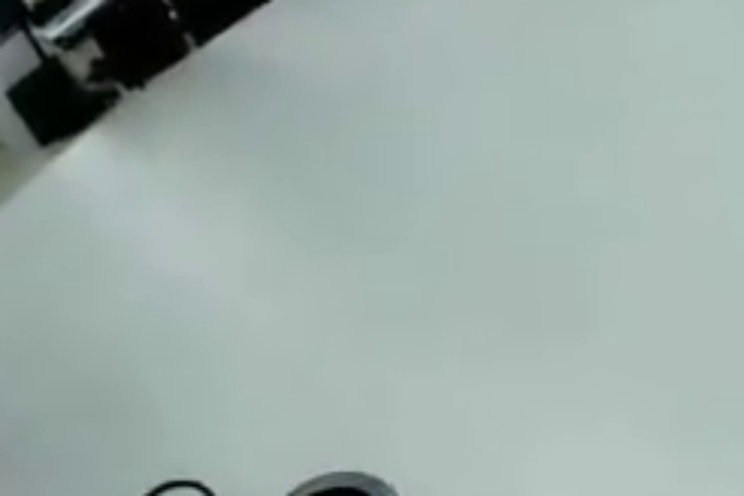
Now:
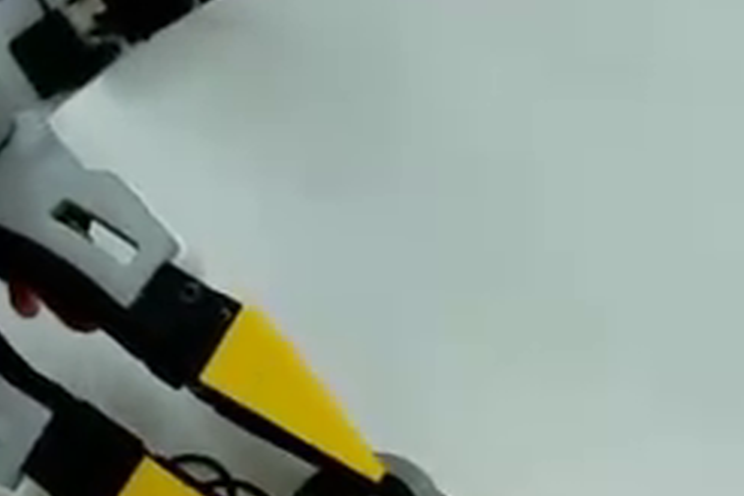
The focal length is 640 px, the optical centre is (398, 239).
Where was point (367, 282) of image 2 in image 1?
[353, 312]
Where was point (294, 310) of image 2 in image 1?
[288, 344]
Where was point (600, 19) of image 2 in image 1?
[575, 48]
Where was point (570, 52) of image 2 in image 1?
[545, 83]
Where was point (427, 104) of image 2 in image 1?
[410, 139]
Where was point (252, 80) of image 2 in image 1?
[243, 123]
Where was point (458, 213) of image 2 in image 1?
[438, 242]
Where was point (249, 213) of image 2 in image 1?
[242, 251]
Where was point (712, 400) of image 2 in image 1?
[683, 407]
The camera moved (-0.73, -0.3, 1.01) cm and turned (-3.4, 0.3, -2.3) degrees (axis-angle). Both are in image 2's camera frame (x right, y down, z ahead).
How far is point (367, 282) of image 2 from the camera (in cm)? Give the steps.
In image 1: (353, 312)
Lens distortion: small
Without the rotation = (353, 312) rotated by (3.4, -0.3, 2.3) degrees = (348, 272)
Disparity in x = 348 - 367 = -19 px
Pixels from centre = 348 - 398 = -50 px
Depth = (focal length × move right - pixels from centre × move ahead) / disparity = (640 × (-0.73) - (-50) × 1.01) / (-19) = (-467.2 - (-50.5)) / (-19) = -416.7 / (-19) = 21.9 cm
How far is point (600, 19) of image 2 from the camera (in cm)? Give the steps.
In image 1: (575, 48)
Lens distortion: too large to triangulate
Estimated depth ≈ 30.6 cm
